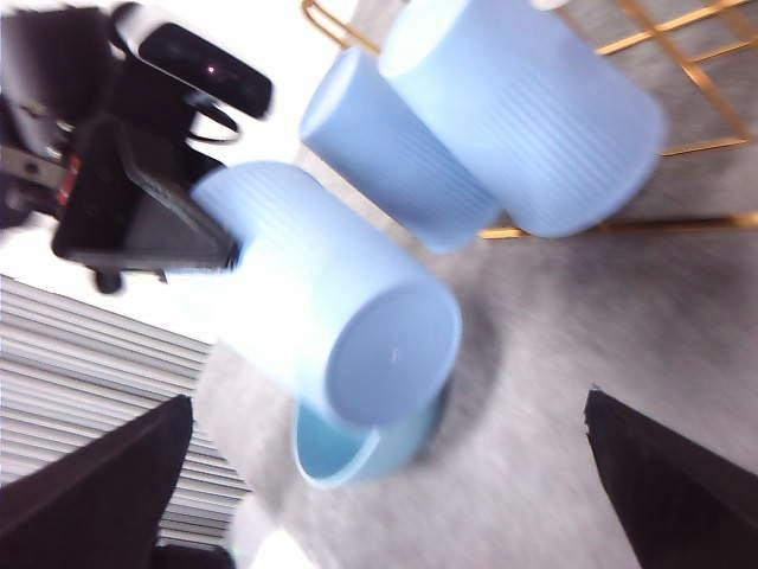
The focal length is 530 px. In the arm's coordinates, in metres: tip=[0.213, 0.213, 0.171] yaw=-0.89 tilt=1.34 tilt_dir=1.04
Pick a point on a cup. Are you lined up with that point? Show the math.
Cup: pixel (333, 321)
Spot straight below the gripper: (744, 542)
Gap right in the image ≈ -0.040 m
Gap up in the image ≈ 0.056 m
Image right, in the arm's axes = (cos(yaw), sin(yaw)) = (cos(-0.89), sin(-0.89)) = (0.629, -0.777)
Image up, in the arm's axes = (-sin(yaw), cos(yaw)) = (0.777, 0.629)
Move = gap right × image right + gap up × image up = -0.040 × (0.629, -0.777) + 0.056 × (0.777, 0.629) = (0.018, 0.066) m
Goal = tip + move = (0.213, 0.213) + (0.018, 0.066) = (0.231, 0.279) m
Length of the move = √(0.018² + 0.066²) = 0.068 m
Lined up (within 0.02 m)? 0.068 ≥ 0.02, so no
